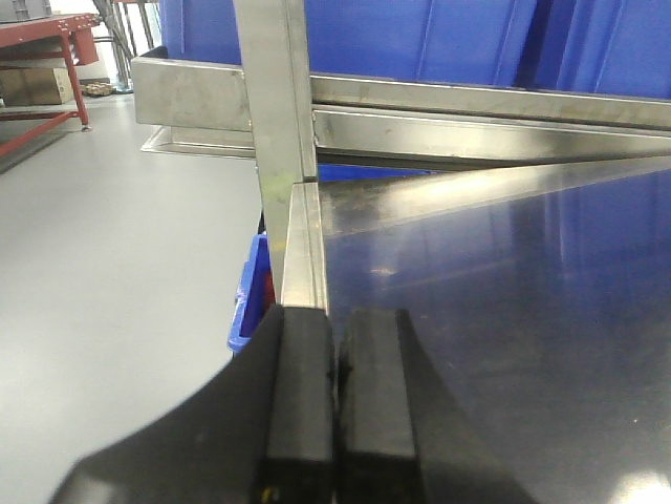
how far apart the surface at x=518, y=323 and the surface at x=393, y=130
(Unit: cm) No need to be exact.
27 cm
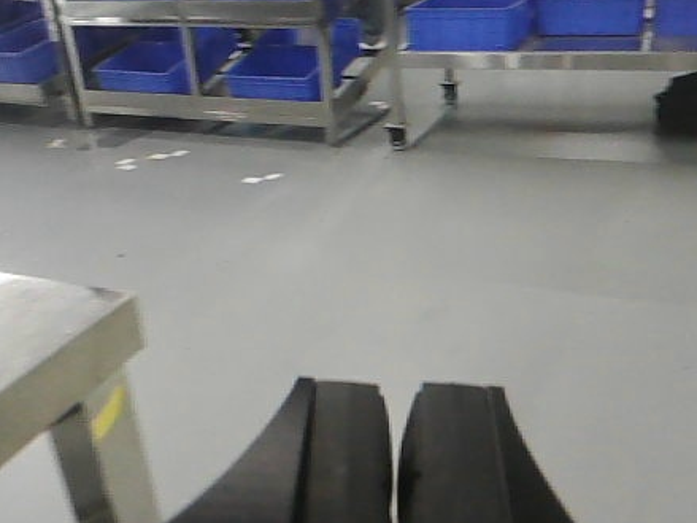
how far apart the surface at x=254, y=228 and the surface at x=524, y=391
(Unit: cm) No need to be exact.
118 cm
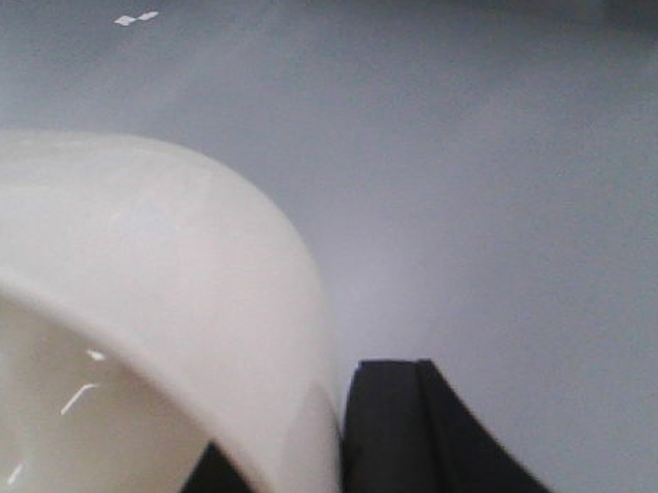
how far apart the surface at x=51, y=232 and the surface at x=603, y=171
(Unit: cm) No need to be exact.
155 cm
